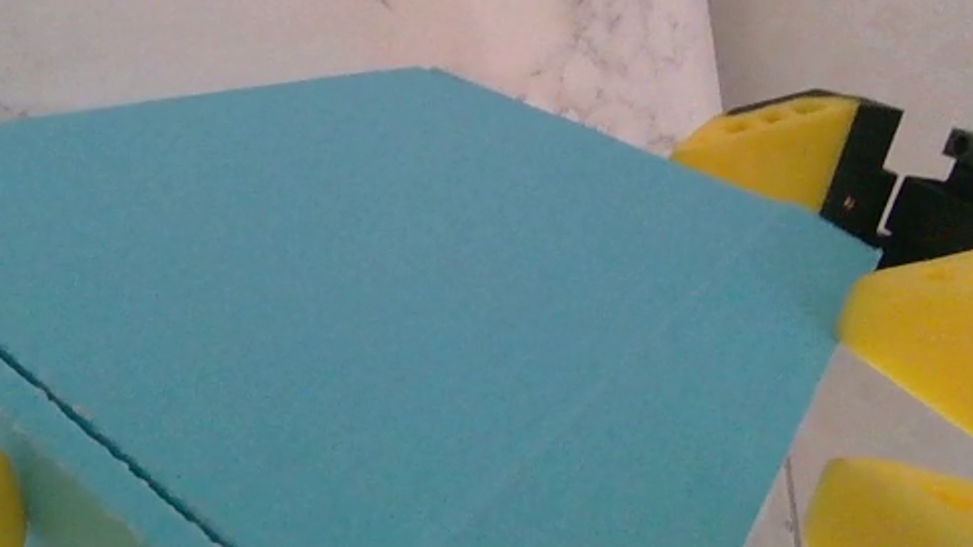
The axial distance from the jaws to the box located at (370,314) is 1 inch.
